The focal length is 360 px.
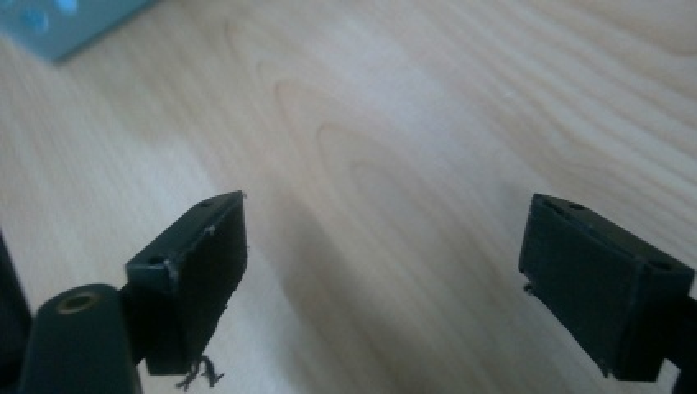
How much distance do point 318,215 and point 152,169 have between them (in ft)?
0.240

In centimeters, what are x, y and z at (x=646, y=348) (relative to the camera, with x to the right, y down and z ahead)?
(5.4, 2.7, 6.4)

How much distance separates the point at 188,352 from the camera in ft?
0.217

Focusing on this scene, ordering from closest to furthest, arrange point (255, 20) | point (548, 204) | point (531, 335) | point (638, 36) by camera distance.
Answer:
1. point (548, 204)
2. point (531, 335)
3. point (638, 36)
4. point (255, 20)

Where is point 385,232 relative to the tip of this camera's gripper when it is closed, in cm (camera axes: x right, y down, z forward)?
(0.4, 0.6, 1.2)

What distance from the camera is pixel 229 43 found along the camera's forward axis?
0.536 feet

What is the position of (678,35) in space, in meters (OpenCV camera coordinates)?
(0.125, -0.061, 0.135)

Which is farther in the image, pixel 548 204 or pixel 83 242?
pixel 83 242

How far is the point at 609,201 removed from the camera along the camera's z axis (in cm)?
11.8

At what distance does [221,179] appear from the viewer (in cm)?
13.9

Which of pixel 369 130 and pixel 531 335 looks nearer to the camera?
pixel 531 335

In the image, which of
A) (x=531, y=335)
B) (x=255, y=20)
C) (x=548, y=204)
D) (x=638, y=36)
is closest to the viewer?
(x=548, y=204)

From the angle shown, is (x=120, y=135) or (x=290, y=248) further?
(x=120, y=135)

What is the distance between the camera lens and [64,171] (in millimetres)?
150

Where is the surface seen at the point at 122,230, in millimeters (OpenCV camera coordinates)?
(-87, 13, 137)

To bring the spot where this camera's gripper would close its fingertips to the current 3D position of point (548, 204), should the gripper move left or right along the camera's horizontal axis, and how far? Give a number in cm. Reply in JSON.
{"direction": "right", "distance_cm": 3.8}

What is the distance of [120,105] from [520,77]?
17.0 centimetres

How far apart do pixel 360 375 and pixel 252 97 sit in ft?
0.375

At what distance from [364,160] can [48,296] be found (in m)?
0.128

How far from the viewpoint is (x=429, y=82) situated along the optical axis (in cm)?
14.2

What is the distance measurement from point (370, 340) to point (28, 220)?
0.145 m

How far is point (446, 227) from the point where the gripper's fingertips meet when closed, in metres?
0.027

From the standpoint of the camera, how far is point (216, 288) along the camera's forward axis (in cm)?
7.8

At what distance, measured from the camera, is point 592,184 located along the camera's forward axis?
0.394 feet

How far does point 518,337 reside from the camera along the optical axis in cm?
10.8

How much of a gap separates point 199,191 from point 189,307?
3.17 inches

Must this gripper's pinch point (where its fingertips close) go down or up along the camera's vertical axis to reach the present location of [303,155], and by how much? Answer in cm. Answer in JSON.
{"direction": "up", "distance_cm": 2.3}
